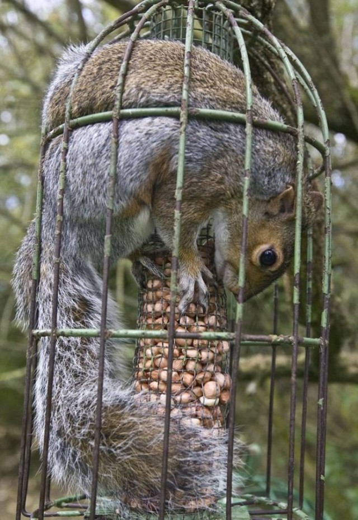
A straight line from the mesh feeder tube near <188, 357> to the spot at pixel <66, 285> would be 9.2 cm long.
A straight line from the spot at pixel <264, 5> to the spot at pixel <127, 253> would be 19.7 cm long.
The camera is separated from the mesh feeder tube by 55.2 cm.
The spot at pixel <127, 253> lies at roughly 58.8 cm from the camera.
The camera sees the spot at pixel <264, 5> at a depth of 63.3 cm.
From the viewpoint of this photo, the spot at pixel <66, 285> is 58.1 cm away.
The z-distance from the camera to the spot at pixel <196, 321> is 56.0 cm.
